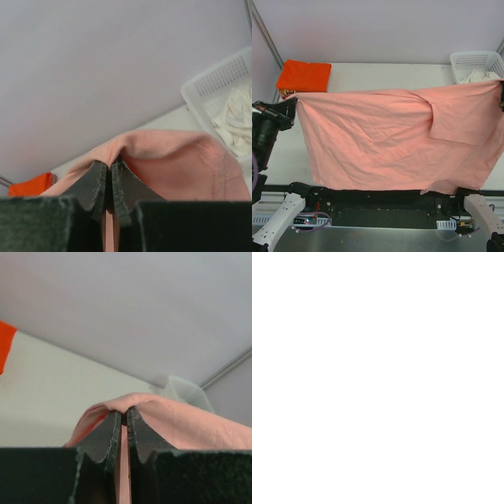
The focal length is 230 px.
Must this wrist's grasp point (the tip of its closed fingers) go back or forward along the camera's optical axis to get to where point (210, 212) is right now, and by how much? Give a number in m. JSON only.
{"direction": "back", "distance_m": 0.117}

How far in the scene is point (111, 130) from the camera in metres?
0.901

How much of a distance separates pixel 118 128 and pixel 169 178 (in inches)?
29.41

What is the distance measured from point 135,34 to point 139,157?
0.588 meters

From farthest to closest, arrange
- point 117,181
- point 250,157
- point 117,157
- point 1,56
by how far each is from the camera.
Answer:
1. point 1,56
2. point 250,157
3. point 117,157
4. point 117,181

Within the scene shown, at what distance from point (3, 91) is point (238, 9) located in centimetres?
75.0

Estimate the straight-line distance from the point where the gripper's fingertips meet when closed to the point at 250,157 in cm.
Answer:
45.0

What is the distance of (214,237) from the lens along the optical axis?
0.030 meters

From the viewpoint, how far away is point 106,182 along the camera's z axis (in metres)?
0.096

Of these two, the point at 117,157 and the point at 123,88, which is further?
the point at 123,88

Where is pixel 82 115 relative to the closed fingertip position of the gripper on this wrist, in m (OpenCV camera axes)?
(-0.154, -0.057, 0.687)

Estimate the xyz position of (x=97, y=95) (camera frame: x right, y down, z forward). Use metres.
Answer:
(-0.103, -0.107, 0.783)

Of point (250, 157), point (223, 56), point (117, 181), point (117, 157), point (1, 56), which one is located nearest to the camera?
point (117, 181)

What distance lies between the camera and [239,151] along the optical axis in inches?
24.15

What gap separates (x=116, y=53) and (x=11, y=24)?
11.86 inches

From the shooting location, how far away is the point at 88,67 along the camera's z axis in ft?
2.321

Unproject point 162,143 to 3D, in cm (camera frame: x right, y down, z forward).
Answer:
(2.2, 1.1, 14.1)

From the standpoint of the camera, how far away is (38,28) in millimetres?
607

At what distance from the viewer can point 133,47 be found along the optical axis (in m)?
0.682

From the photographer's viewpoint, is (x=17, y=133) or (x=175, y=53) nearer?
(x=175, y=53)

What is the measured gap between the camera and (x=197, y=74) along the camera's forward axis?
772 mm

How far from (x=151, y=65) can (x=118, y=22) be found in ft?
0.560

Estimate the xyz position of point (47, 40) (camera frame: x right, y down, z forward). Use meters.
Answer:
(-0.228, -0.247, 0.633)

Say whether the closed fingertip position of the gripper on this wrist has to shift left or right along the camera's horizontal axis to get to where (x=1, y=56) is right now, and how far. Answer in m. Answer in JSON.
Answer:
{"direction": "left", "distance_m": 0.359}

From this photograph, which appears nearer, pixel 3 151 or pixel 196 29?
pixel 196 29

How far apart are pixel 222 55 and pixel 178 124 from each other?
0.257 metres

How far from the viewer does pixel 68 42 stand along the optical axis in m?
0.645
